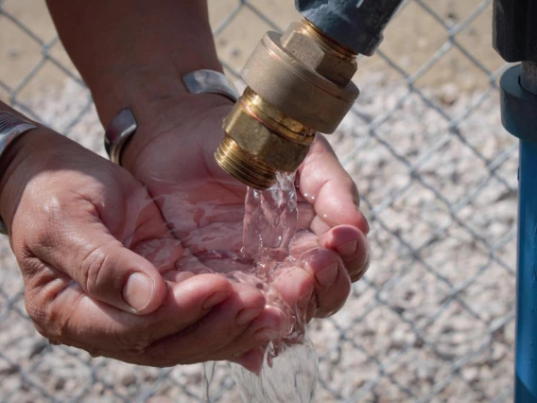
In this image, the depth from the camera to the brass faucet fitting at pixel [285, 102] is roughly 0.529 m.
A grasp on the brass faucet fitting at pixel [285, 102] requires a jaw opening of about 0.048 m.
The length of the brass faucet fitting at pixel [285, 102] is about 0.075 m.
